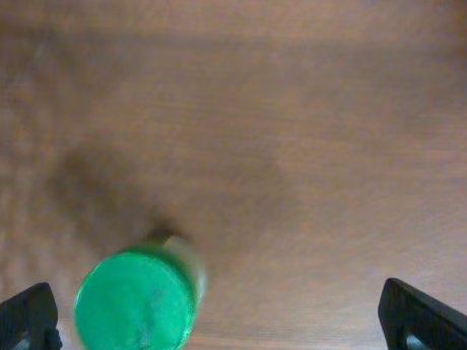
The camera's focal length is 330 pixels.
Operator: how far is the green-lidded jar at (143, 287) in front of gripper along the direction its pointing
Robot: Roughly 0.063 m ahead of the tips.
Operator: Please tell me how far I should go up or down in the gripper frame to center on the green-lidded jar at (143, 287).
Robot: It's 0.056 m down.
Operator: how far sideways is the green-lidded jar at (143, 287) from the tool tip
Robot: Something like 0.040 m to the left.
